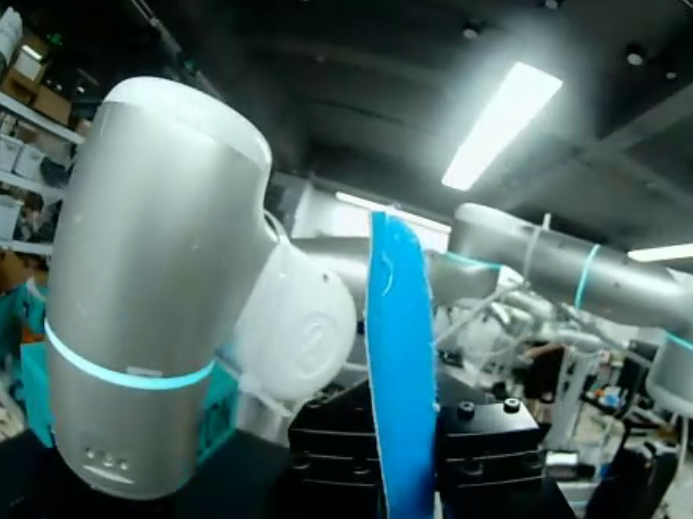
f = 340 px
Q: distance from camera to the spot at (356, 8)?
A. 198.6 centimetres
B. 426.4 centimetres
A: A. 198.6 centimetres
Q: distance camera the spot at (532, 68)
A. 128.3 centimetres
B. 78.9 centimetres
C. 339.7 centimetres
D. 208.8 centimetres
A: A. 128.3 centimetres
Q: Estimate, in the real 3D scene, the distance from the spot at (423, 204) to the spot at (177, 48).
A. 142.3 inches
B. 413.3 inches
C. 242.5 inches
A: A. 142.3 inches
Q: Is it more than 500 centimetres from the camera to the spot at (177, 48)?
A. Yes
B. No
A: B. No
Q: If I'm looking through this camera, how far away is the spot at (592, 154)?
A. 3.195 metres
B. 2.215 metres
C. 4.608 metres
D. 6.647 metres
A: B. 2.215 metres
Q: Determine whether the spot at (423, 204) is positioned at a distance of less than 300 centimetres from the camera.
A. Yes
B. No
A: B. No
